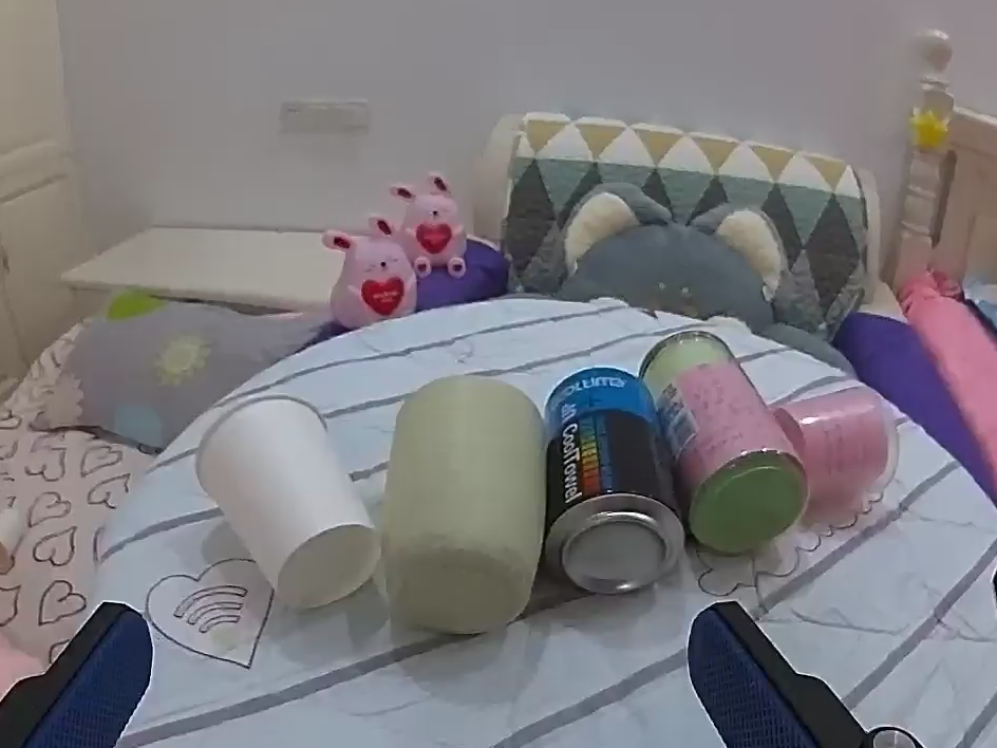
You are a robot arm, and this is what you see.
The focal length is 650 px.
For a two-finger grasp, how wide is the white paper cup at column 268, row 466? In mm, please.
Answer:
Approximately 57 mm.
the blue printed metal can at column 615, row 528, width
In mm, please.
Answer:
Approximately 58 mm.
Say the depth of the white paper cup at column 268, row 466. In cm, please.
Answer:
Approximately 28.7 cm.
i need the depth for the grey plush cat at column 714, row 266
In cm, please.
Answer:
Approximately 90.3 cm.
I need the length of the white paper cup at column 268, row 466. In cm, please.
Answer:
Approximately 10.4 cm.
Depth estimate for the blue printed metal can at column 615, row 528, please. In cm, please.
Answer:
Approximately 26.7 cm.
